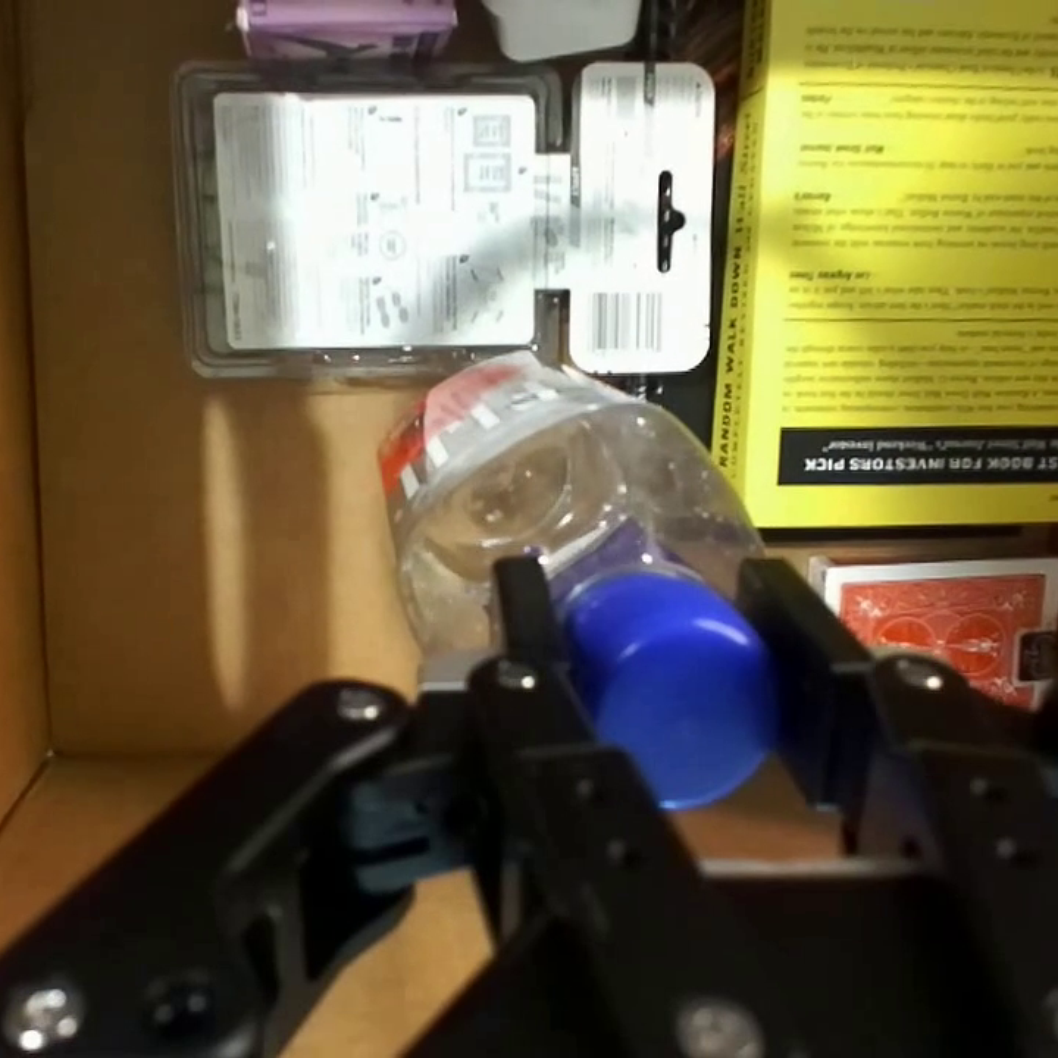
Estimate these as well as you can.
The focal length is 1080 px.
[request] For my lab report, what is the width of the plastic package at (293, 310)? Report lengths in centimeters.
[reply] 11.4 centimeters
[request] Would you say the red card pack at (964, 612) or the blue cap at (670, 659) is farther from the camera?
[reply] the red card pack
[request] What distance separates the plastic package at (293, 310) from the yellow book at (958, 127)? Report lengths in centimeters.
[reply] 22.1 centimeters
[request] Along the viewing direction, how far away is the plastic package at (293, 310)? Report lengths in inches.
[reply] 13.9 inches
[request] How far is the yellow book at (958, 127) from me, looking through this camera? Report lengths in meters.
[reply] 0.343 meters
